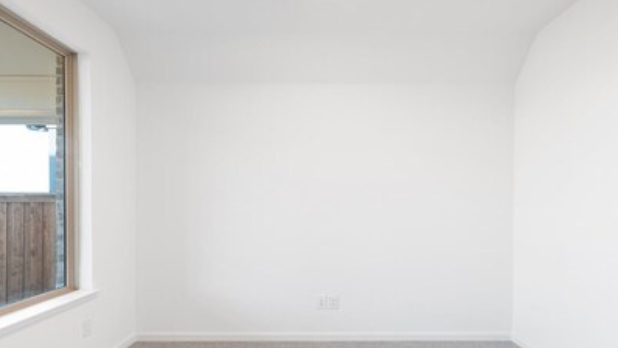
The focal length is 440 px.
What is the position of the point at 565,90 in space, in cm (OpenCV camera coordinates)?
(175, -56, 303)

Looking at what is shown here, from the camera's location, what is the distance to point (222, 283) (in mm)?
3756

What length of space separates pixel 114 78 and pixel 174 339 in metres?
2.16

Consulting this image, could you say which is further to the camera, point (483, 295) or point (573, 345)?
point (483, 295)

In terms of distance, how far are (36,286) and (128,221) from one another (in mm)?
1000

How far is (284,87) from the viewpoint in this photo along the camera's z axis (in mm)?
3867

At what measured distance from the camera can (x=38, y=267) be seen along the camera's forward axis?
109 inches

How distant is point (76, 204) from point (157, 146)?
931mm

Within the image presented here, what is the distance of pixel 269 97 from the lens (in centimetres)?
387

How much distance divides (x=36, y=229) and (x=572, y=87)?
11.8 feet

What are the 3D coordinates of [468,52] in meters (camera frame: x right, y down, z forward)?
(1.27, -0.96, 3.59)

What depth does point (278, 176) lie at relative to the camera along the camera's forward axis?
3.83 m

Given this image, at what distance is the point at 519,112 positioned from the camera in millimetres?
3704

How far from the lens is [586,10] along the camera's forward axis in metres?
2.82

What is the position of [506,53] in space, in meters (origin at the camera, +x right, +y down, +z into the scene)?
(1.59, -0.95, 3.60)

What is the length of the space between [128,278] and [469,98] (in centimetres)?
323

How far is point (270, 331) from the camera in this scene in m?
3.71

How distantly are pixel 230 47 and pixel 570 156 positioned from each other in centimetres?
262

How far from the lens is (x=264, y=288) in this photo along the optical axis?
3753 mm

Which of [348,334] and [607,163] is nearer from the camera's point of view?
[607,163]
